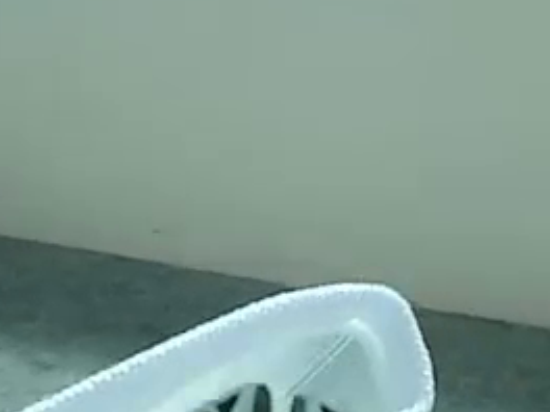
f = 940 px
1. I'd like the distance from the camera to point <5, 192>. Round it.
0.55m
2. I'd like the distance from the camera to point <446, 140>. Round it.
0.50m
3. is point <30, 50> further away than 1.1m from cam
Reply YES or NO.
NO
